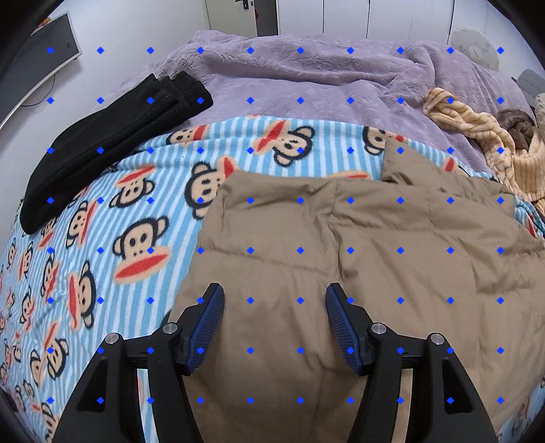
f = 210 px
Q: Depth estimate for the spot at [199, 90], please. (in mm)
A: 306 mm.
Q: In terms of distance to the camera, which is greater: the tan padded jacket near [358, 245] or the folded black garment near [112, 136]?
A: The folded black garment.
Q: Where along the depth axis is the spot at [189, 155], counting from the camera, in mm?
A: 247 mm.
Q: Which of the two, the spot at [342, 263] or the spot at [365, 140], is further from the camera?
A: The spot at [365, 140].
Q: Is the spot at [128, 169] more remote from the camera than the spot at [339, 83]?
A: No.
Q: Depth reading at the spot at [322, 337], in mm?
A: 108 mm.
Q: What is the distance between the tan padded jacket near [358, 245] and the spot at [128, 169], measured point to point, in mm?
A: 323 mm.
